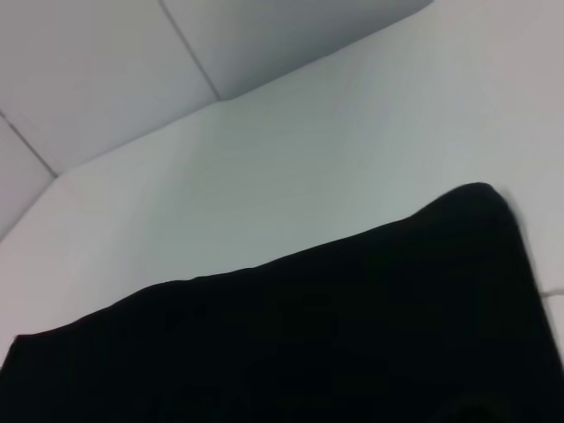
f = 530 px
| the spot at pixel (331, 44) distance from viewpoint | 82.7 centimetres. |
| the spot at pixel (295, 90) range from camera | 79.1 centimetres. |
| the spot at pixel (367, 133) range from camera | 56.7 centimetres. |
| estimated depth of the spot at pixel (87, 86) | 92.1 centimetres. |
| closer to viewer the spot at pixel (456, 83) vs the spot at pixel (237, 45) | The spot at pixel (456, 83). |
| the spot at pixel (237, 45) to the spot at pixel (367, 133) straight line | 37.1 centimetres. |
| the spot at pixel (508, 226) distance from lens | 33.6 centimetres. |
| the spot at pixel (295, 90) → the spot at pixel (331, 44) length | 10.3 centimetres. |
